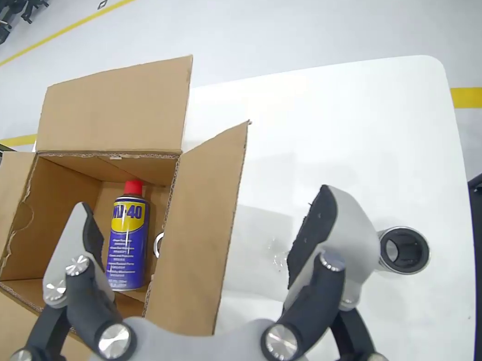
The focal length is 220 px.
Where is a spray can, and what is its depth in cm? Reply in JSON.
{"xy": [128, 239], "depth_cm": 37.4}
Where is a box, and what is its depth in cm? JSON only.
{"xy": [110, 128], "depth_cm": 30.4}
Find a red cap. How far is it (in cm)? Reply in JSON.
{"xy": [134, 185], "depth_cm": 43.0}
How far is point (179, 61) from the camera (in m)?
0.27
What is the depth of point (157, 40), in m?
1.69
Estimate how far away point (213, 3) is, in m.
1.59
